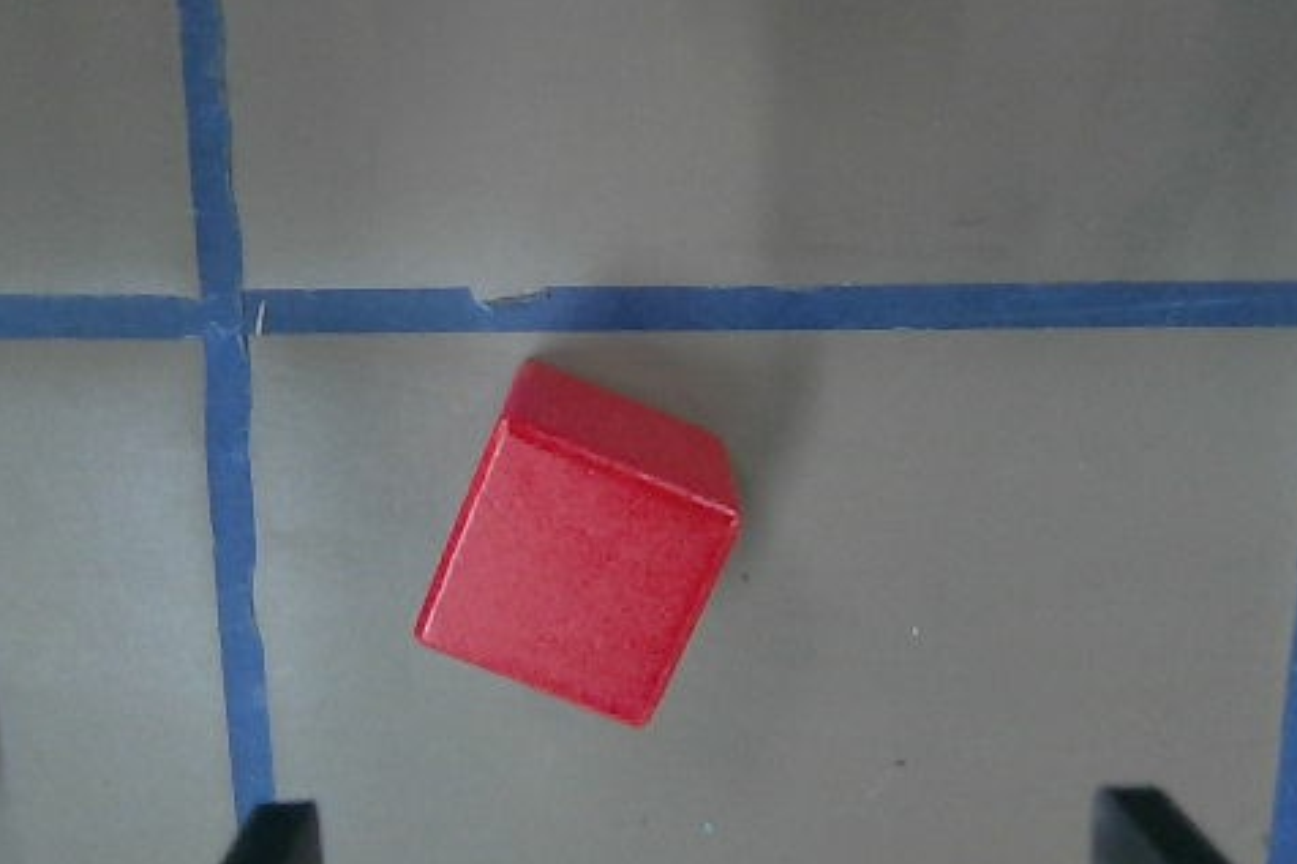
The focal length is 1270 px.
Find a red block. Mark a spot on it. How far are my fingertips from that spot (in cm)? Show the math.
Where the fingertips would meet: at (698, 821), depth ≈ 16.0 cm
Red block: at (595, 527), depth ≈ 23.5 cm
Forward = object depth − fingertip depth = 23.5 − 16.0 = 7.5 cm
Right of the fingertips ≈ -1.4 cm
Down from the fingertips ≈ -2.8 cm
Straight-line distance = √(forward² + right² + down²) = √(7.5² + (-1.4)² + (-2.8)²) = 8.1 cm
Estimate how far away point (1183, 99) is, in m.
0.26
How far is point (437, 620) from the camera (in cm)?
24.0
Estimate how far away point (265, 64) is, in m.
0.27
